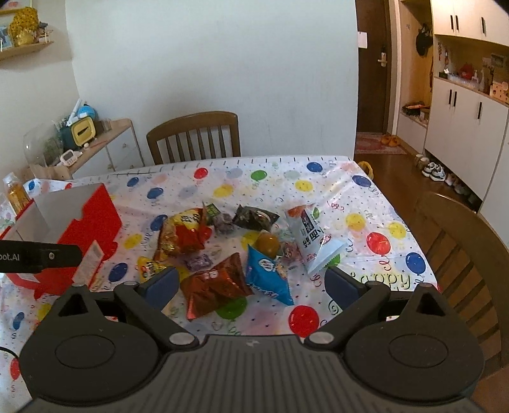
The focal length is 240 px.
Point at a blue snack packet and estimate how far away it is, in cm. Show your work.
Position in the image: (262, 275)
Edge pixels: (260, 291), (276, 267)
Size in the image = √((276 − 260)² + (291 − 267)²) = 29 px
Real size ≈ 3.6 cm
Depth = focal length × real size / size in the image = 240 × 3.6 / 29 = 29.8 cm
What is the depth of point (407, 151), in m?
2.29
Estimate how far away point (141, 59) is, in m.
0.98
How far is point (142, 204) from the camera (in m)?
0.53
